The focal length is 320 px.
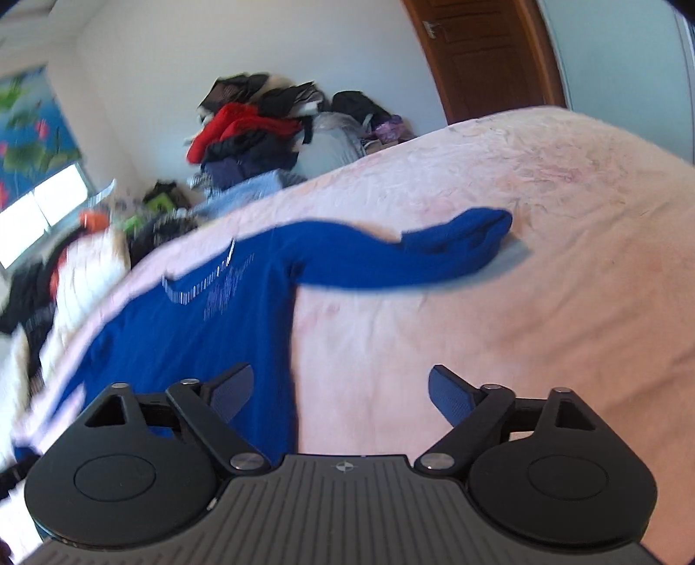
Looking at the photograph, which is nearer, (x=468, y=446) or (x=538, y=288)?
(x=468, y=446)

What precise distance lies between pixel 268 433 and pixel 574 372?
226 mm

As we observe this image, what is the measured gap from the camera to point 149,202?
2.171m

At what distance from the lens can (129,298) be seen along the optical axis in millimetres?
577

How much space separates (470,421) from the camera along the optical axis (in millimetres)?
71

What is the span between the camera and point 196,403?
0.254 ft

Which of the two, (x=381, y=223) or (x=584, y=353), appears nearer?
(x=584, y=353)

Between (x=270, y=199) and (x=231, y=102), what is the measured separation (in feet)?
3.992

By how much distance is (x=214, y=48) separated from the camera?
1676 millimetres

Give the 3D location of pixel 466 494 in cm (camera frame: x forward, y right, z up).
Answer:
(4.7, 2.2, -3.7)

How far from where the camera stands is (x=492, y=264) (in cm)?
27.4

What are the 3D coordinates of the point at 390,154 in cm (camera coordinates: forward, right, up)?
(62.4, 9.6, 28.3)

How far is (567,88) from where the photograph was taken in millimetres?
902

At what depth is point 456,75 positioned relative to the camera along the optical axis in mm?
1558

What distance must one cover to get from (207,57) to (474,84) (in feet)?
6.090

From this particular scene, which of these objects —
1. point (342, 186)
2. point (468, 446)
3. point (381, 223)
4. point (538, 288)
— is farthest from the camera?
point (342, 186)

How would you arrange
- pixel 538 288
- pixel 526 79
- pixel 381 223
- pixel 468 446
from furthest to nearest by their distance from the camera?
1. pixel 526 79
2. pixel 381 223
3. pixel 538 288
4. pixel 468 446

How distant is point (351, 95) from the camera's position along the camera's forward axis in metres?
1.704

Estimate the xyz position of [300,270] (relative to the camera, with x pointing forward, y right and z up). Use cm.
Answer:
(38.3, -5.3, 2.4)

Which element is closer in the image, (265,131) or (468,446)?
(468,446)

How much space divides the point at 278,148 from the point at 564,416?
175.5 centimetres

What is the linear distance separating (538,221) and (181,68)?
8.624 ft

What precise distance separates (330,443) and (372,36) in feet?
7.061
